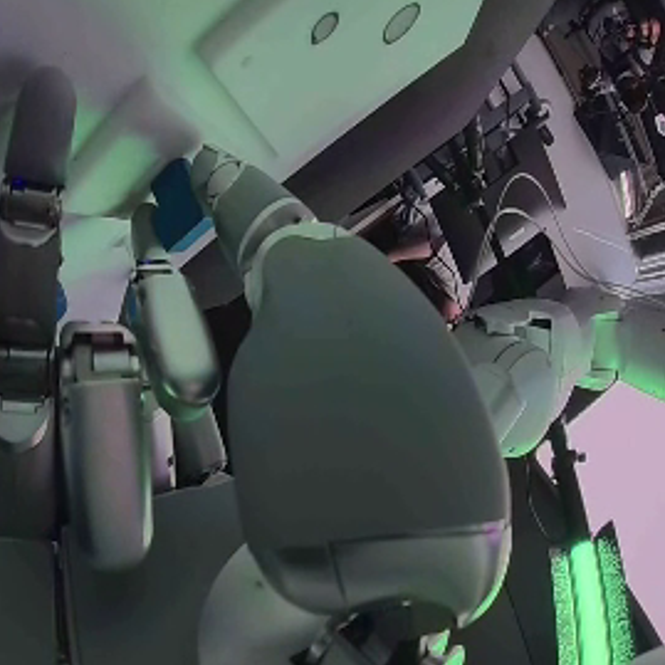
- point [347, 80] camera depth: 15.4 centimetres
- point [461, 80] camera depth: 31.2 centimetres
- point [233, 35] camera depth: 8.2 centimetres
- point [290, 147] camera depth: 18.2 centimetres
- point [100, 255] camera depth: 14.6 centimetres
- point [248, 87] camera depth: 10.6 centimetres
